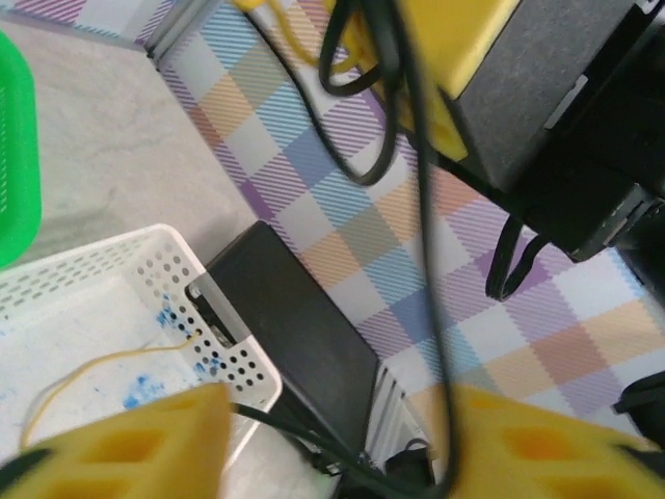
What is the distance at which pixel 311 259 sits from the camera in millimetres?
789

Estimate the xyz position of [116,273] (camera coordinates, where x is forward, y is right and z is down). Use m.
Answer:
(0.424, -0.219, 0.024)

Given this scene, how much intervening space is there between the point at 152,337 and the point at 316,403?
0.650 ft

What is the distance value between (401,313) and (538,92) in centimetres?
68.4

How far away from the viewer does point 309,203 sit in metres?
0.761

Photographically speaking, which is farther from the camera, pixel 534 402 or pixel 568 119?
pixel 534 402

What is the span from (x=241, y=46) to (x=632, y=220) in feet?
2.446

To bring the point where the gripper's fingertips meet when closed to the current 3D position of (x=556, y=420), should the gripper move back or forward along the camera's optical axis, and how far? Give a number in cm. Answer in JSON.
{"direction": "back", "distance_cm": 2.2}

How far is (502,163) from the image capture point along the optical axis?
108 mm

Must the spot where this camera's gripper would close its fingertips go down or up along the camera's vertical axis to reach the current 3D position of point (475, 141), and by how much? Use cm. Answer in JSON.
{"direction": "up", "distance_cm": 6.2}

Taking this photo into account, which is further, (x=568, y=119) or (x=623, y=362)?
(x=623, y=362)

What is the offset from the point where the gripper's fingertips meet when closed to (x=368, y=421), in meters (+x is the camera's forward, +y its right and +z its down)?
(0.447, 0.055, 0.191)

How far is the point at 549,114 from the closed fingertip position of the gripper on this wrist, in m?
0.090

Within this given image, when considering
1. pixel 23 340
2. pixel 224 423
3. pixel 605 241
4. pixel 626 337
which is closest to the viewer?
pixel 224 423

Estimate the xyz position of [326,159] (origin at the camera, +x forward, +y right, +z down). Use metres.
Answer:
(0.728, 0.000, -0.163)

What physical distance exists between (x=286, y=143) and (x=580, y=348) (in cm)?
61.5

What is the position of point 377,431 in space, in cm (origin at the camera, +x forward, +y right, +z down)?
(66.2, 8.3, 29.5)

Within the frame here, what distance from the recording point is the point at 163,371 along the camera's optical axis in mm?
414

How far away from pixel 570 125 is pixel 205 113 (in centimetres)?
76.6

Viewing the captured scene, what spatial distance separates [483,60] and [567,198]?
0.051 meters

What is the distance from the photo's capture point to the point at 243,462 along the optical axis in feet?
1.427

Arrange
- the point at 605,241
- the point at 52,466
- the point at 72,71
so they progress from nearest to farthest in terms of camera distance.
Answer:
1. the point at 52,466
2. the point at 605,241
3. the point at 72,71

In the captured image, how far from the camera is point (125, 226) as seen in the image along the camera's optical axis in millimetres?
476

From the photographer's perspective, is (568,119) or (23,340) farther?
(23,340)

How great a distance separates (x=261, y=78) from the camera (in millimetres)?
727

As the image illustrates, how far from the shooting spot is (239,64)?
73.3cm

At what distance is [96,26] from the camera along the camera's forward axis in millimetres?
636
